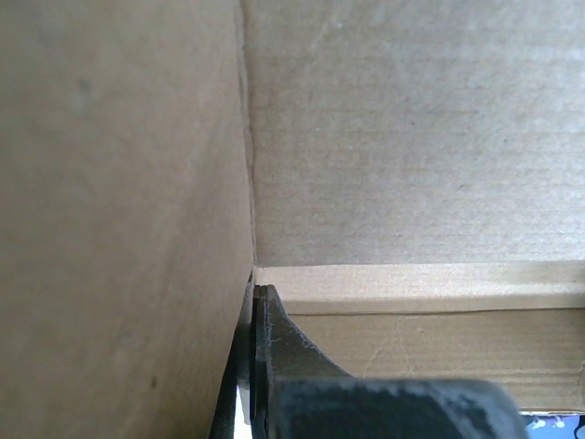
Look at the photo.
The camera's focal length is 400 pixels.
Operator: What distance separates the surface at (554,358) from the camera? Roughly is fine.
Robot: about 18 cm
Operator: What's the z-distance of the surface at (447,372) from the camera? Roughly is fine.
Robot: about 17 cm
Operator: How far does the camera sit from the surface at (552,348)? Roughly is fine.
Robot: about 18 cm
